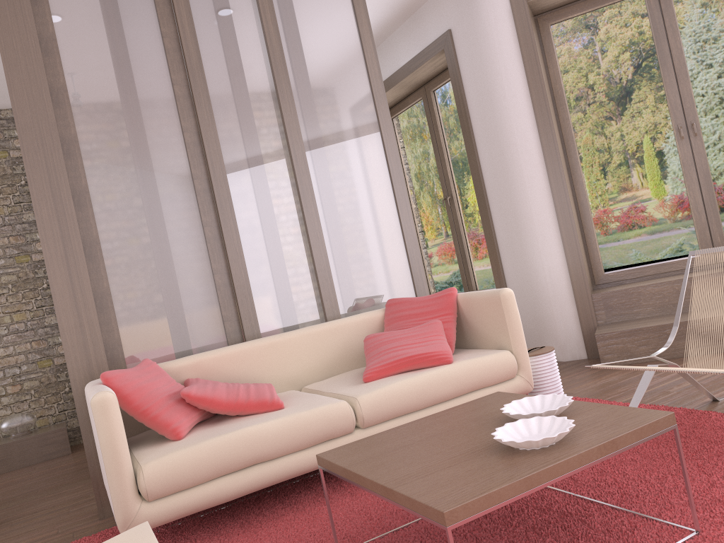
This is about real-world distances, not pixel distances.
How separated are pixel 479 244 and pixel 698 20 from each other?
2.54 metres

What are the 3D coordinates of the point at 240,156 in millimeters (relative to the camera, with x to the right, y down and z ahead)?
(-775, -730, 3985)

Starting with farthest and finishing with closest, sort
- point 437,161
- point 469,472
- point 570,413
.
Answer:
1. point 437,161
2. point 570,413
3. point 469,472

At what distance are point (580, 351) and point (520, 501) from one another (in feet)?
8.77

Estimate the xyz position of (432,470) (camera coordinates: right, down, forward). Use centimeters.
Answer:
(21, 58, 184)

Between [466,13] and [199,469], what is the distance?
4.15 m

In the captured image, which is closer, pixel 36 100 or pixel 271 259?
pixel 36 100

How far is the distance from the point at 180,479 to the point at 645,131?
4.20 m

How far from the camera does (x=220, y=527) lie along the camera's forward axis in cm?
282

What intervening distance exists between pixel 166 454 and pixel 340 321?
149cm

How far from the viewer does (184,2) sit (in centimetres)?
391

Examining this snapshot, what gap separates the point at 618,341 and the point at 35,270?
5114mm

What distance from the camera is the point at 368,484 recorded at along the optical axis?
1.90 m

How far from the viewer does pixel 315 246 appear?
408 centimetres

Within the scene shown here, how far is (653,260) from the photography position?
4.91m

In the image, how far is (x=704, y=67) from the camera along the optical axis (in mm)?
4671

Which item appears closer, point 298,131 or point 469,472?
point 469,472

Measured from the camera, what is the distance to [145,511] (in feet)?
8.29

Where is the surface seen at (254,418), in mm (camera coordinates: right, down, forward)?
(-508, 691, 2952)

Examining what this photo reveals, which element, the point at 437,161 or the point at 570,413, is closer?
the point at 570,413

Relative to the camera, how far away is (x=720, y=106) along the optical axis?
183 inches

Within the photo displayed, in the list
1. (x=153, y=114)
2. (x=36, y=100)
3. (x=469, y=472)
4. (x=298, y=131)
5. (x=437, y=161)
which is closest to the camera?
(x=469, y=472)

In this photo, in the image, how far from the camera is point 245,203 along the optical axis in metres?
3.97
